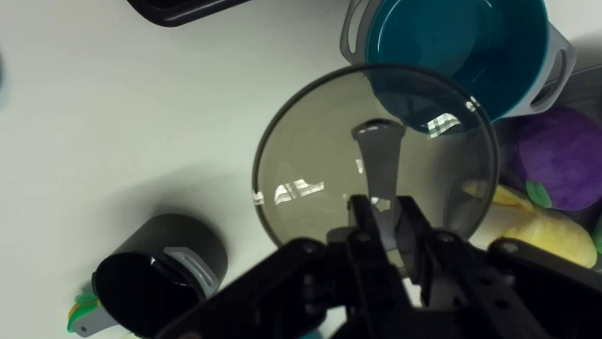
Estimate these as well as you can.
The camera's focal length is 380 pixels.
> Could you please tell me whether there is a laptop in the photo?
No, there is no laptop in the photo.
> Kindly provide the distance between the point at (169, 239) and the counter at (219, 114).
approx. 13.0 cm
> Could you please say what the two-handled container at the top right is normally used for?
It is a pot, normally used for cooking food.
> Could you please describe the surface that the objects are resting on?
They are resting on a plain white surface.
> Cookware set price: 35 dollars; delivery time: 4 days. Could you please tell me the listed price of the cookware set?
35 dollars
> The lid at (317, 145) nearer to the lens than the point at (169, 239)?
yes
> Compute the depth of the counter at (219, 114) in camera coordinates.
approx. 38.2 cm
